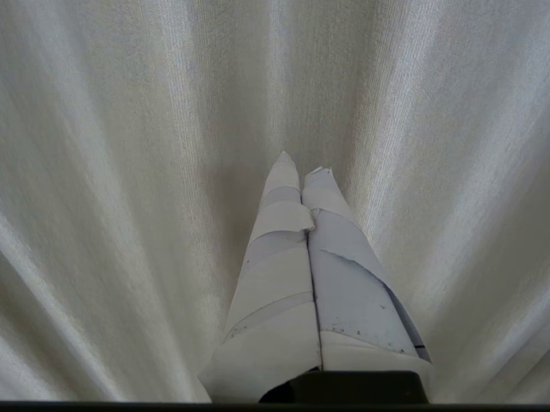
Check which of the point at <378, 111> and the point at <481, 197> is farther from the camera.
point at <481, 197>
Given the point at <446, 224> and the point at <318, 91>, return the one closer to the camera.
point at <318, 91>
Please tell me whether the point at <486, 222> or the point at <326, 135> is farther from the camera.
point at <486, 222>
